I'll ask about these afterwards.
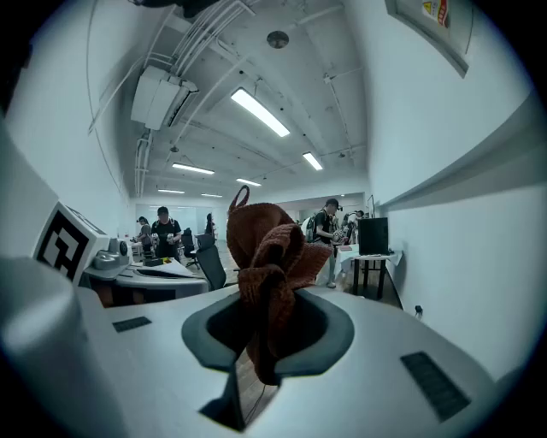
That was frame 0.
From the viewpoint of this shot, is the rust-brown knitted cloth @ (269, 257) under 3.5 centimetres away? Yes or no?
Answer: no
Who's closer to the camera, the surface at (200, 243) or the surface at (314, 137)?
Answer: the surface at (200, 243)
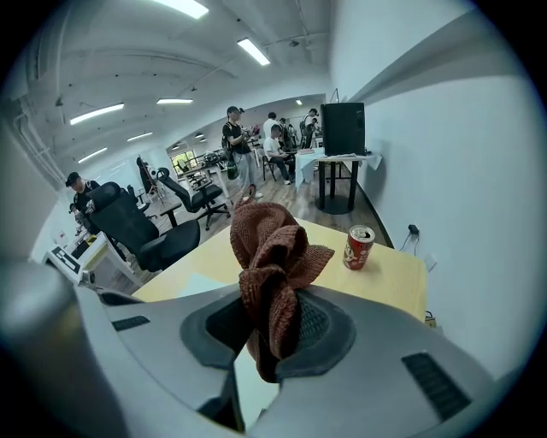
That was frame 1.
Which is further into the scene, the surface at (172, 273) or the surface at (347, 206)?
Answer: the surface at (347, 206)
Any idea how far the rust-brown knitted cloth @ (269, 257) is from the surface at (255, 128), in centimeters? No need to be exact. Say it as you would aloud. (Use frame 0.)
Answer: three hundred forty-two centimetres
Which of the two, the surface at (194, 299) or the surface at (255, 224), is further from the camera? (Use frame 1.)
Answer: the surface at (255, 224)
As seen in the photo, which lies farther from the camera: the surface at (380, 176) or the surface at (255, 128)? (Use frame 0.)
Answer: the surface at (255, 128)
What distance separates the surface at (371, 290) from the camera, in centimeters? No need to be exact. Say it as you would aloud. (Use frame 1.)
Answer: twenty centimetres
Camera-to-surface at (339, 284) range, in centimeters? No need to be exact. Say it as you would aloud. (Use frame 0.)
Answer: two hundred fifteen centimetres
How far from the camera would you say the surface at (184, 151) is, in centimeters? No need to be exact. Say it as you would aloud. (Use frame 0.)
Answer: three hundred forty-one centimetres
